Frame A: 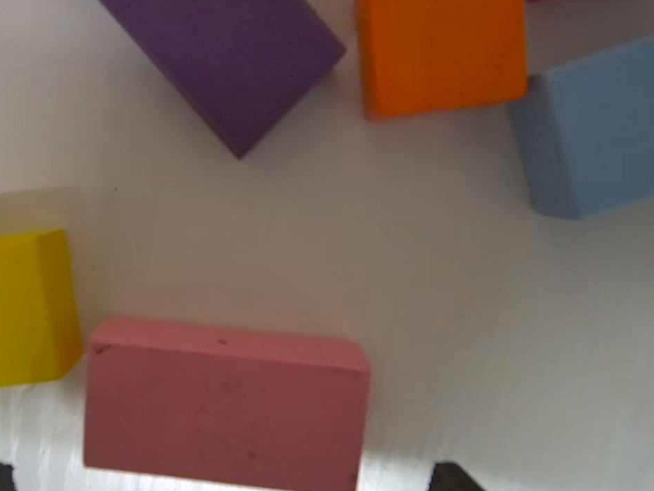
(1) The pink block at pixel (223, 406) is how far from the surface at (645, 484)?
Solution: Estimated: 10.9 cm.
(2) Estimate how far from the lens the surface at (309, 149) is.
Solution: About 11.1 cm.
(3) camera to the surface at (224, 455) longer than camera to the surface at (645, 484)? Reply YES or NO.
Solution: NO
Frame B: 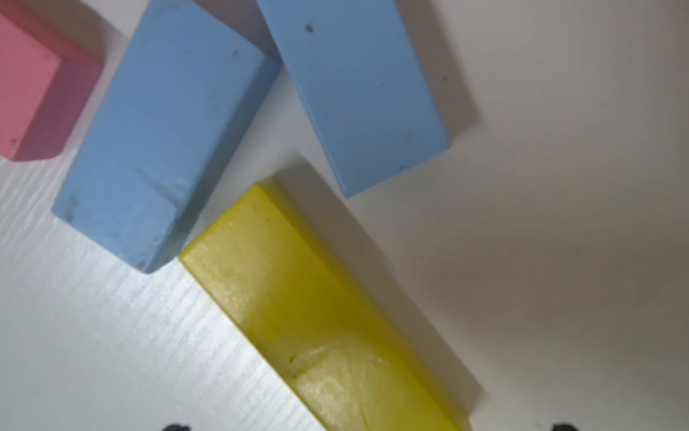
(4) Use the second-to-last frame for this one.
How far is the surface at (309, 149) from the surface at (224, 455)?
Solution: Around 6.6 cm, point to point.
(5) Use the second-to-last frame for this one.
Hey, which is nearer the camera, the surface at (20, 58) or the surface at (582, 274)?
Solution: That would be the surface at (20, 58).
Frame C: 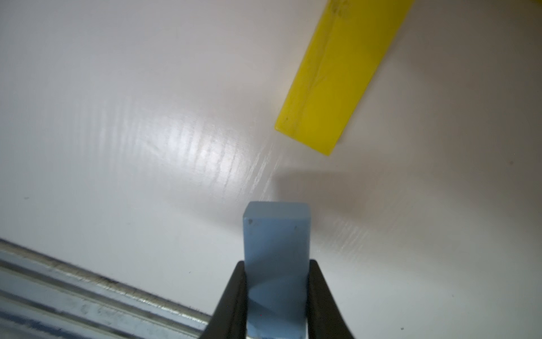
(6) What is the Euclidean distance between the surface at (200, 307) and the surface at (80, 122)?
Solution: I'd say 13.3 cm.
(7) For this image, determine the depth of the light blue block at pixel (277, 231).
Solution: About 7.8 cm from the camera.
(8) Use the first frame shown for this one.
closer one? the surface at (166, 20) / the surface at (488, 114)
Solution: The nearer one is the surface at (166, 20).
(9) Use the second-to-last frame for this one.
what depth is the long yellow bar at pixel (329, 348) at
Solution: Close to 11.1 cm.
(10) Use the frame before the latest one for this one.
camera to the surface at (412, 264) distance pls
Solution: Depth: 11.9 cm.
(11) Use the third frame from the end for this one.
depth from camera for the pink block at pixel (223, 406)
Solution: 9.9 cm, roughly.
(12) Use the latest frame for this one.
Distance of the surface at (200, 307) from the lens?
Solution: I'd estimate 13.8 cm.
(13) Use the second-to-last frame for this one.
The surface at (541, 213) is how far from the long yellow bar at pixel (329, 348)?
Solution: Looks like 6.8 cm.
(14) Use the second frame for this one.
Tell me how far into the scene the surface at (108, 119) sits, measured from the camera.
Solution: 10.2 cm.
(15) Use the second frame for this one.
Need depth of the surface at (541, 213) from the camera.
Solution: Somewhere near 11.4 cm.
